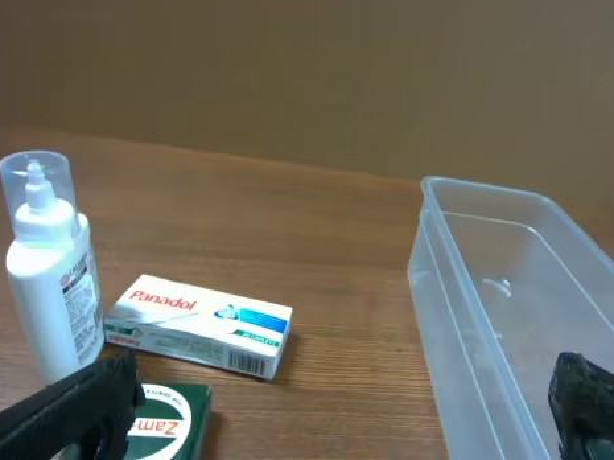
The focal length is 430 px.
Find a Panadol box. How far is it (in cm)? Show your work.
Pixel: (201, 324)
Opposite edges: (114, 304), (285, 345)
Apparent size = sqrt((285 - 114)^2 + (345 - 304)^2) = 176 px
Real size: about 12.1 cm
Depth = focal length * real size / apparent size = 430 * 12.1 / 176 = 29.6 cm
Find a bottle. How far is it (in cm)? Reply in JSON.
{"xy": [46, 270], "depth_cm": 22.0}
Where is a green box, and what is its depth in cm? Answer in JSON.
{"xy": [167, 421], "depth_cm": 22.7}
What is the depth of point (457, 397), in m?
0.262
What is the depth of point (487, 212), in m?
0.405
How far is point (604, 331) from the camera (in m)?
0.314
